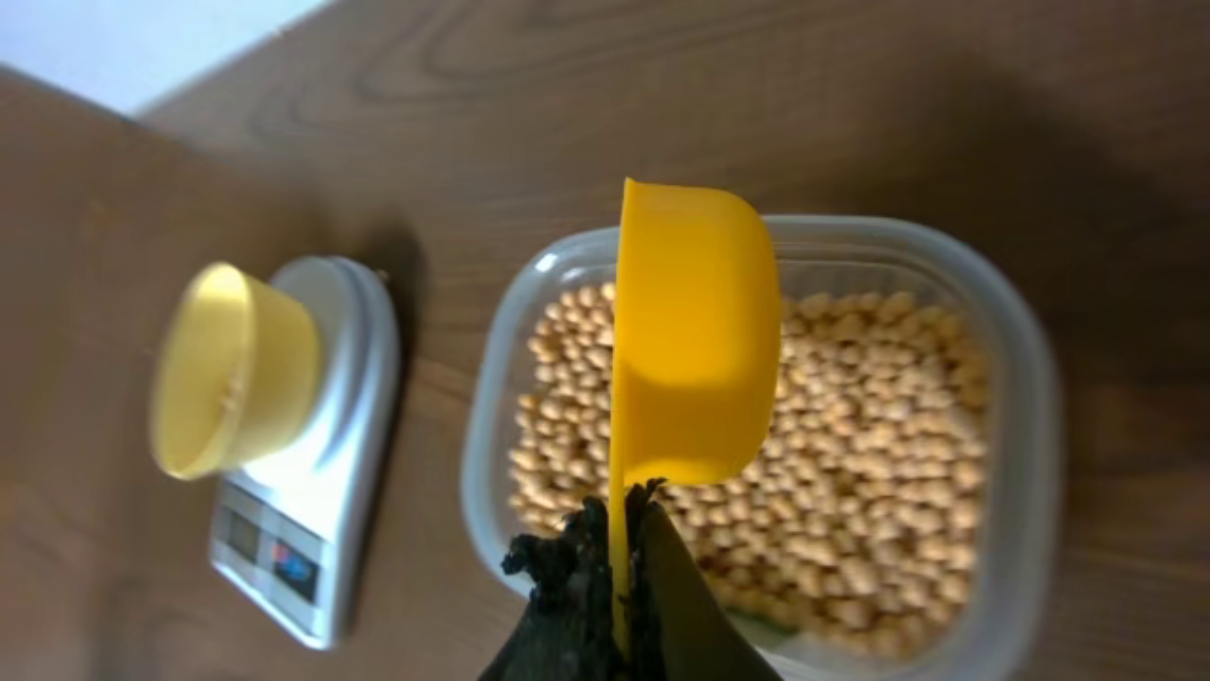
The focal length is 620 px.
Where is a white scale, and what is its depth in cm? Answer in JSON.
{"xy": [288, 526], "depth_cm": 36.7}
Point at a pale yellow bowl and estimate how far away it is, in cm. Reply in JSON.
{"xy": [267, 371], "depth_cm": 31.4}
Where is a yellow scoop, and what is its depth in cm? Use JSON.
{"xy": [674, 360], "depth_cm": 10.3}
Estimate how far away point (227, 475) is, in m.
0.427
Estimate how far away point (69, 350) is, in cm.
83.9
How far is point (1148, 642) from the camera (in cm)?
15.4
